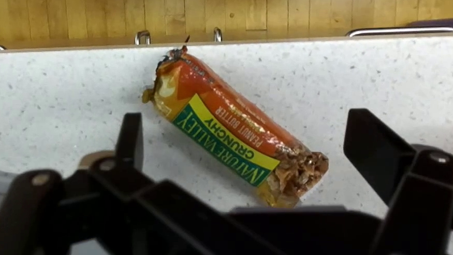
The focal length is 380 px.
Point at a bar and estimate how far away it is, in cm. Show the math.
Pixel: (222, 129)
Edge pixels: (155, 69), (308, 190)
Span in pixels = √((308 - 155)² + (190 - 69)²) = 195 px
Real span ≈ 12.1 cm
Depth = focal length · real span / span in pixels = 380 · 12.1 / 195 = 23.6 cm
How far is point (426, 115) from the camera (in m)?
0.247
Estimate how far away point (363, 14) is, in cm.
99.4
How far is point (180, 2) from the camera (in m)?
1.036
